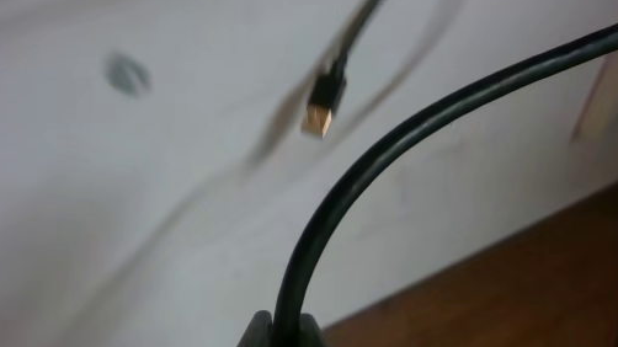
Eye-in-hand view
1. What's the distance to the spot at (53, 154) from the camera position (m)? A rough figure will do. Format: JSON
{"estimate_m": 0.19}
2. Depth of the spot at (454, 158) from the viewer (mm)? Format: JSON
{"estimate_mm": 339}
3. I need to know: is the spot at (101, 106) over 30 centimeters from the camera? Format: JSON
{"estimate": false}
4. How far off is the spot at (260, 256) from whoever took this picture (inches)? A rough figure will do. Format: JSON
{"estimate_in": 12}
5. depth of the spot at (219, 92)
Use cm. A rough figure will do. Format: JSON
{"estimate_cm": 21}
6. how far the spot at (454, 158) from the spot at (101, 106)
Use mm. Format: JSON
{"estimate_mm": 268}
